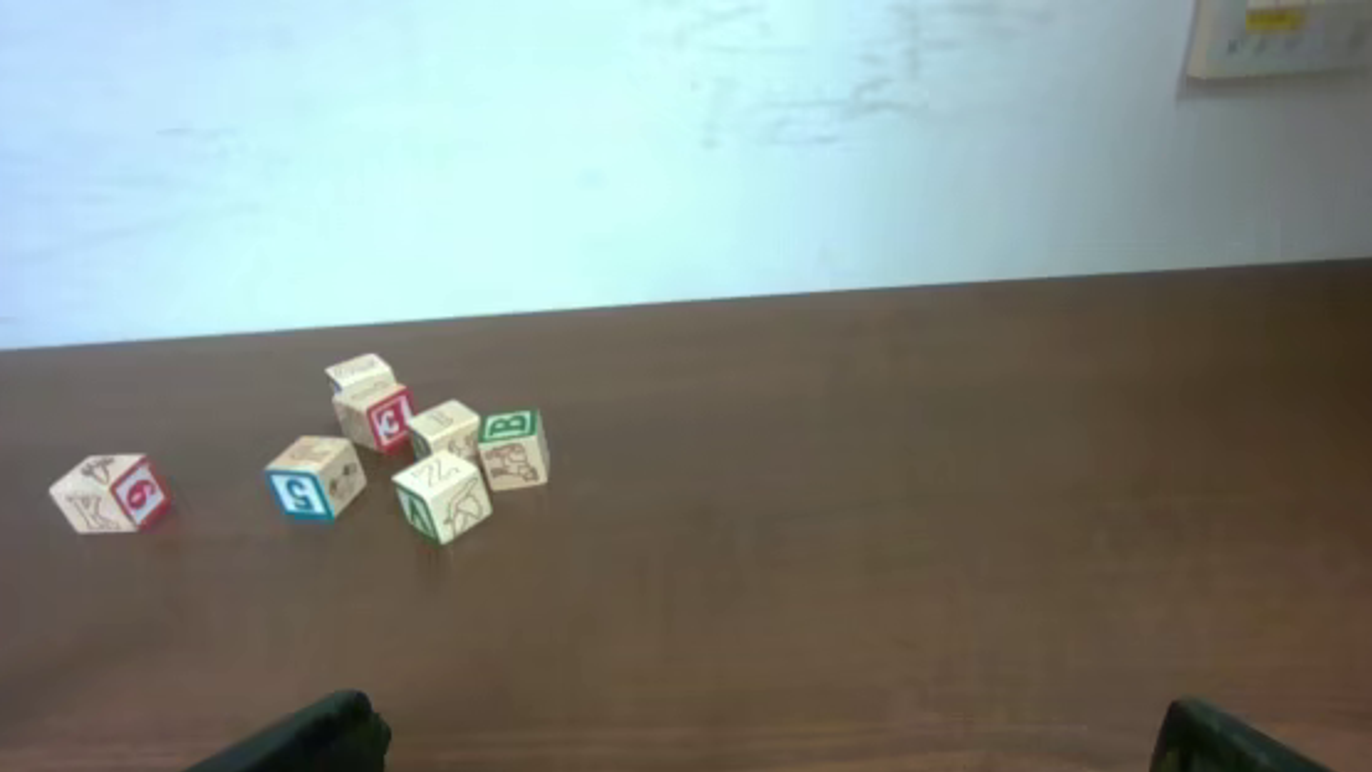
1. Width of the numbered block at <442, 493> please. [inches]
1.6 in
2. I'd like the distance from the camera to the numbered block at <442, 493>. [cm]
38.1 cm
